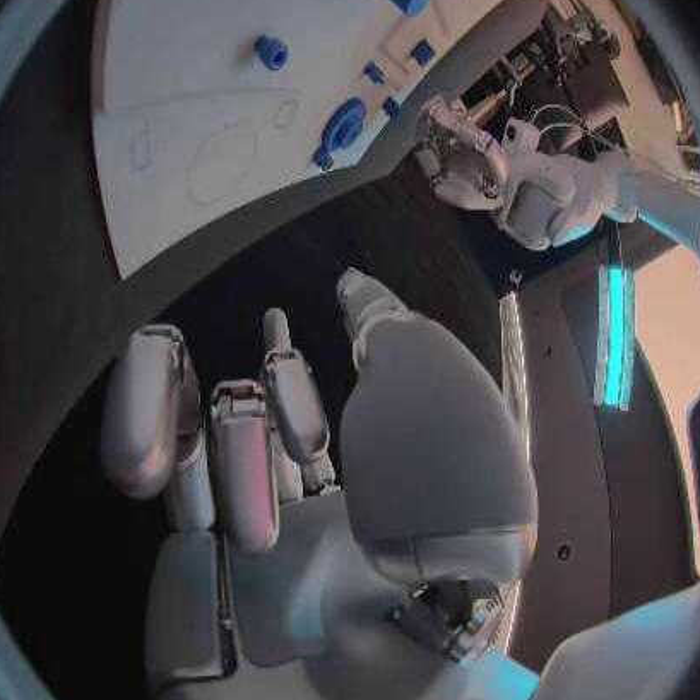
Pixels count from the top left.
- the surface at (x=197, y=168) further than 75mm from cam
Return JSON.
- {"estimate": true}
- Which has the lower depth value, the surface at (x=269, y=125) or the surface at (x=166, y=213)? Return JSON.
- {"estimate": "surface at (x=166, y=213)"}
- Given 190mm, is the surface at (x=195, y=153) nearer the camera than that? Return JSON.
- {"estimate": true}
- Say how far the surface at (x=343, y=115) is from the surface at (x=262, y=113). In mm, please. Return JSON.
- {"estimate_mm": 105}
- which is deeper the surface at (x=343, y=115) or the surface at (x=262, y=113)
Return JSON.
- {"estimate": "surface at (x=343, y=115)"}
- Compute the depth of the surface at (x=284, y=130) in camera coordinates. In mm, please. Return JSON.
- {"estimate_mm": 166}
